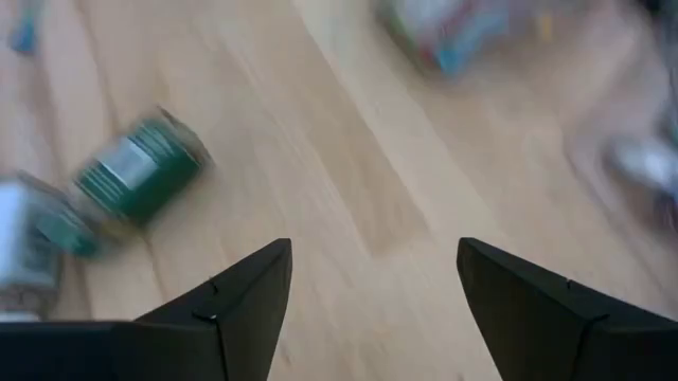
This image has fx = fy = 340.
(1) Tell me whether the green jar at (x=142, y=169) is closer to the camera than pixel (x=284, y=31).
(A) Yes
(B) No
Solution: A
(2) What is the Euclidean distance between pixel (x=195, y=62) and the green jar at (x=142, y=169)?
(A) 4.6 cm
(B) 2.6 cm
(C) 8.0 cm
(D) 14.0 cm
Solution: D
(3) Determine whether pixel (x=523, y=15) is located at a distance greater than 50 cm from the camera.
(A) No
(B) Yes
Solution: A
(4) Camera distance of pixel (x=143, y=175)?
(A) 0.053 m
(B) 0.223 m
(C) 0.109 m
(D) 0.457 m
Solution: B
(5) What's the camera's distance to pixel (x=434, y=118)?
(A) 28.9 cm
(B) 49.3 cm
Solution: A
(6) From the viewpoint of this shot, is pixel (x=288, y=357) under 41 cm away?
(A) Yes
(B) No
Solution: A
